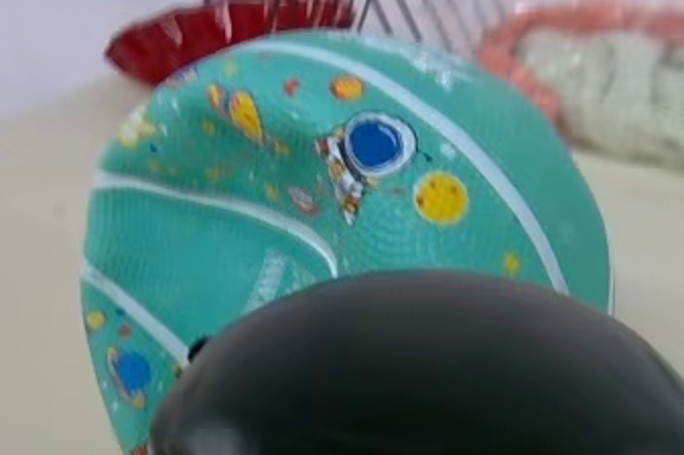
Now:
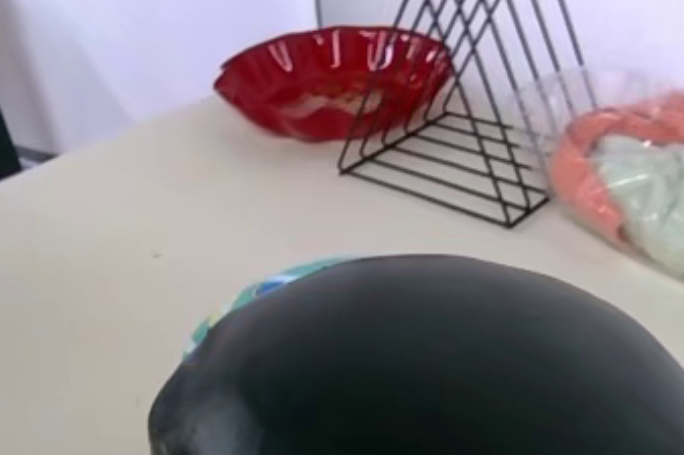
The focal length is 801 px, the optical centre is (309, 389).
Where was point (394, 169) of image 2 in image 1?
hidden
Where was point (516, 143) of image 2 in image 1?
hidden
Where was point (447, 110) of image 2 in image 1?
hidden
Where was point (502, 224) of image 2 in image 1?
hidden
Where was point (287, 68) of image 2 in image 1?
[178, 40]
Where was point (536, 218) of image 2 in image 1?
hidden
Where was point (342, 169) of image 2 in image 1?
hidden
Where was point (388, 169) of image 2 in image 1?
hidden
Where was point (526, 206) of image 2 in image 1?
hidden
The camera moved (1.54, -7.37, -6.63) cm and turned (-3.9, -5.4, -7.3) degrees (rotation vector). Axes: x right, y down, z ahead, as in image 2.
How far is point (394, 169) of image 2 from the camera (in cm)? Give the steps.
Match in image 1: hidden, so can't triangulate
Depth: about 67.8 cm
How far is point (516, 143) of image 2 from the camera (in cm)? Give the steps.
Match in image 1: hidden, so can't triangulate
Depth: about 67.9 cm
